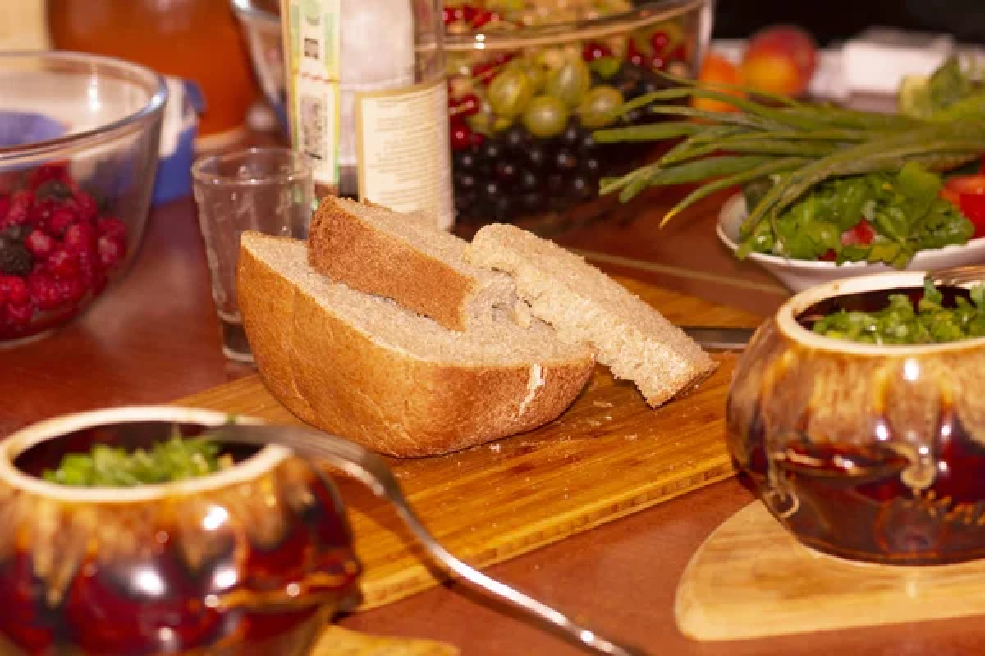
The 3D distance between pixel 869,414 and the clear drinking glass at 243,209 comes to three hundred seventy-three millimetres.
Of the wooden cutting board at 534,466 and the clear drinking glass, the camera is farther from the clear drinking glass.
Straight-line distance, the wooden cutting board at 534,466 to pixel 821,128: two hundred sixty-six millimetres.
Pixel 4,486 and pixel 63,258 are three hundred thirty-eight millimetres apart.
